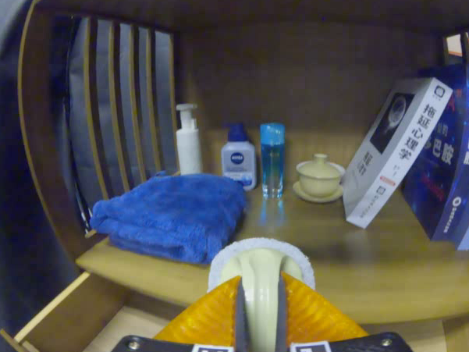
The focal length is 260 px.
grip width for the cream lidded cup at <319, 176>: 7 cm
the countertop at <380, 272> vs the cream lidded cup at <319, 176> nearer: The countertop
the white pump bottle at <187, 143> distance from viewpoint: 43 cm
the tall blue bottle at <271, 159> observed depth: 41 cm
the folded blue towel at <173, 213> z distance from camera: 27 cm
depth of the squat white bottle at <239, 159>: 43 cm
